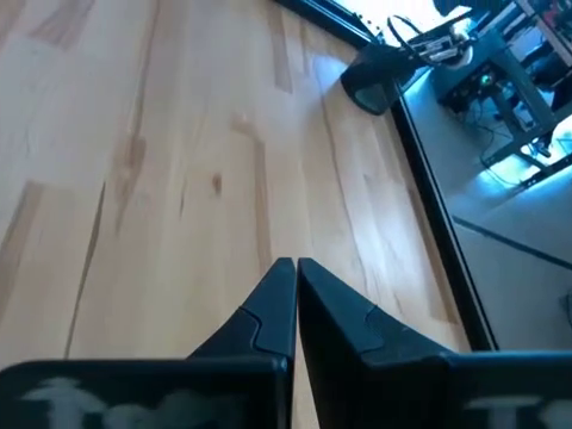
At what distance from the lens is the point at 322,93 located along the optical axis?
49.7cm

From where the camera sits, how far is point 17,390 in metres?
0.032

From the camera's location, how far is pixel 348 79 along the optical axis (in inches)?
21.08

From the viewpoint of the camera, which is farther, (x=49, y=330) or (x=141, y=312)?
(x=141, y=312)

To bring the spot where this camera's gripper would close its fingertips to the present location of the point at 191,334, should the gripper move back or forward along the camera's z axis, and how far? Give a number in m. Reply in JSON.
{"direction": "forward", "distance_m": 0.132}

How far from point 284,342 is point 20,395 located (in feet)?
0.125

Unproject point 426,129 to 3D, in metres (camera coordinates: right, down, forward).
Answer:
(1.001, -0.612, 2.835)

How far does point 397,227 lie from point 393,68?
8.54 inches

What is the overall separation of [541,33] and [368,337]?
4013mm

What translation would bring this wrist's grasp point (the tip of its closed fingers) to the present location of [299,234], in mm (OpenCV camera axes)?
(7, -1, 232)

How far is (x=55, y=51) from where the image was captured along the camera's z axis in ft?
0.957

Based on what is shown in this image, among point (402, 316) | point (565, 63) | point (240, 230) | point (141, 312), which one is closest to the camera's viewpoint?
point (141, 312)

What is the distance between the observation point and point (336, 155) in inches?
17.33

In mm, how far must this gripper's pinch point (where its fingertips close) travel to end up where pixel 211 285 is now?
170

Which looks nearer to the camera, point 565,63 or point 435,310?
point 435,310

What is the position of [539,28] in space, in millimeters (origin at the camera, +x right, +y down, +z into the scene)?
(1946, -1436, 3058)

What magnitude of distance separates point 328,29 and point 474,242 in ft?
6.817

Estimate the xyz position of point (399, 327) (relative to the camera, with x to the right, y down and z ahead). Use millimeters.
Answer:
(20, 20, 69)

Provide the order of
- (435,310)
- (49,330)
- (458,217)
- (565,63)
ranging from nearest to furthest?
(49,330) → (435,310) → (458,217) → (565,63)

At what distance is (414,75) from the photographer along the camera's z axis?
0.520 meters

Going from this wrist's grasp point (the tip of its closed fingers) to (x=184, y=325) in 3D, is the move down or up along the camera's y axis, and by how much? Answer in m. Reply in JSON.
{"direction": "down", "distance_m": 0.052}

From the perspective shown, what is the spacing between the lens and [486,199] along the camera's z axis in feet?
9.082

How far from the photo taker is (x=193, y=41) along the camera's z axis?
15.75 inches

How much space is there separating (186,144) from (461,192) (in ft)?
8.565

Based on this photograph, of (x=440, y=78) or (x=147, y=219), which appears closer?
(x=147, y=219)

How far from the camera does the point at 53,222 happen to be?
0.227m

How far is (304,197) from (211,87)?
5.56 inches
